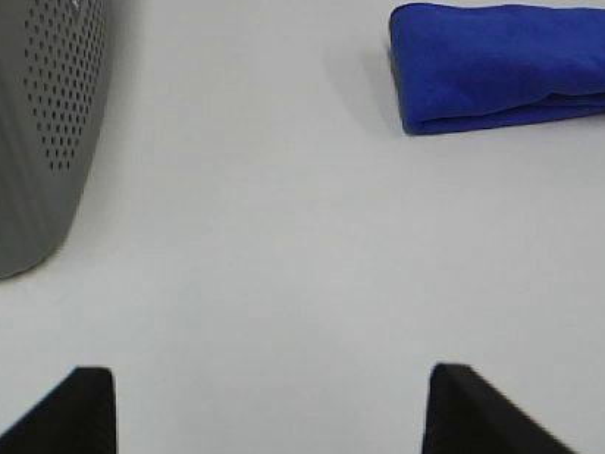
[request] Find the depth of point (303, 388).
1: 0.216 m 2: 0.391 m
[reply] 2
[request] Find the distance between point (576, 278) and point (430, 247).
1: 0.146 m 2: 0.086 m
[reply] 2
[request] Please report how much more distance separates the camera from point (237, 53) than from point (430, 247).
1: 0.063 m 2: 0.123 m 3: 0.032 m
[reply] 2
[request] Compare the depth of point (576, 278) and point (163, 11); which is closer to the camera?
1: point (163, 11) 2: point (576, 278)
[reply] 2
